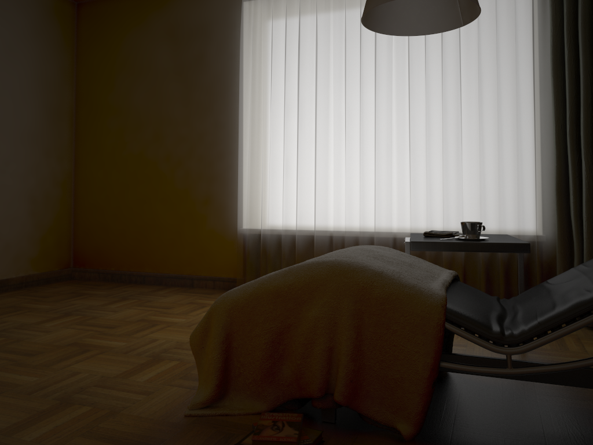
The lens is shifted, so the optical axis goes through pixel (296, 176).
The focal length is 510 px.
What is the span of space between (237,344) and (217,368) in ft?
0.33

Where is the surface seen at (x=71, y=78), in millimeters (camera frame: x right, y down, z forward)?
(-2000, -870, 4547)

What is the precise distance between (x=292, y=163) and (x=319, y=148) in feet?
0.81

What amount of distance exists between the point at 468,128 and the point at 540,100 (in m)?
0.45

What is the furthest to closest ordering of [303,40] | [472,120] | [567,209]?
[303,40]
[472,120]
[567,209]

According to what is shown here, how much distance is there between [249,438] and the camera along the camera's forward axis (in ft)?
4.68

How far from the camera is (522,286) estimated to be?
2420 millimetres

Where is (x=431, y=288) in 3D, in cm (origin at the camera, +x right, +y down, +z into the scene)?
(42, 35, 160)

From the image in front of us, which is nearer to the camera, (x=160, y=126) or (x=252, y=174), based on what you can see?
(x=252, y=174)

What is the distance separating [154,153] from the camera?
4241 millimetres

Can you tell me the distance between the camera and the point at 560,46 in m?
2.99

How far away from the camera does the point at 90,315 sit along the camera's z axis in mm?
3106

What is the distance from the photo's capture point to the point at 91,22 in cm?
454

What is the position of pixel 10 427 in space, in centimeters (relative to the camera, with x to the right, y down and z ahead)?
(-89, 78, 159)

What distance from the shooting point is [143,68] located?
14.2ft

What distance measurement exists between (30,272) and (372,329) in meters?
3.48

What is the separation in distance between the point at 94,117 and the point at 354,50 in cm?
239

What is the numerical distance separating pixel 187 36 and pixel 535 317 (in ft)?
11.4

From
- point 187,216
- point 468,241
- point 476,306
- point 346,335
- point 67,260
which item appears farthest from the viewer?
point 67,260

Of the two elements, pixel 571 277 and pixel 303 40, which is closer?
pixel 571 277

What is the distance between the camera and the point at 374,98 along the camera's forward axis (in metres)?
3.47

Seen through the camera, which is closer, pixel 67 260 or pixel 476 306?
pixel 476 306

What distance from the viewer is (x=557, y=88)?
298 centimetres
